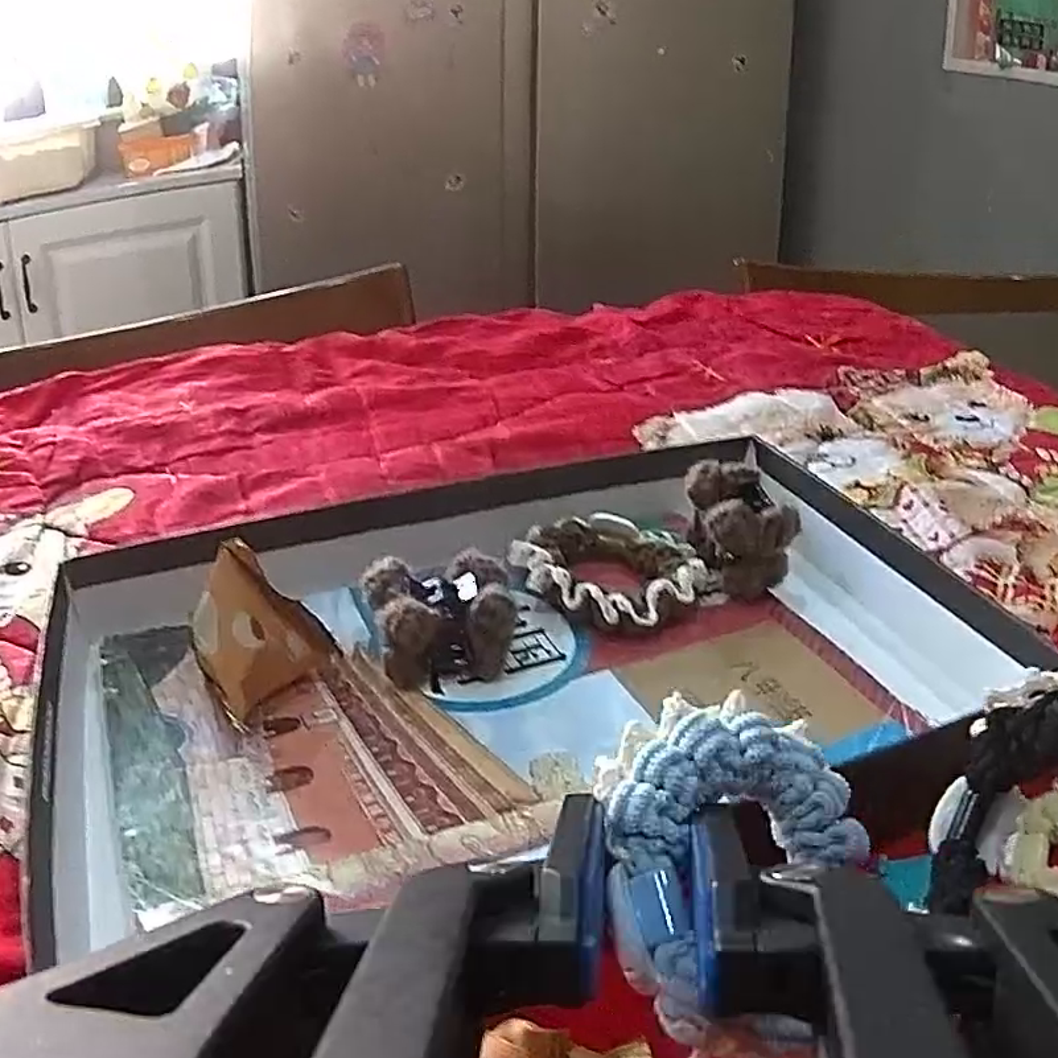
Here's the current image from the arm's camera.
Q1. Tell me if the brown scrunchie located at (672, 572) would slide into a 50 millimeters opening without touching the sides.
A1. No.

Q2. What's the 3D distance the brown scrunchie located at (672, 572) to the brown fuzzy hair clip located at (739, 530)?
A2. 34 millimeters.

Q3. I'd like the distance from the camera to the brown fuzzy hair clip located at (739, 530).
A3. 382 millimeters.

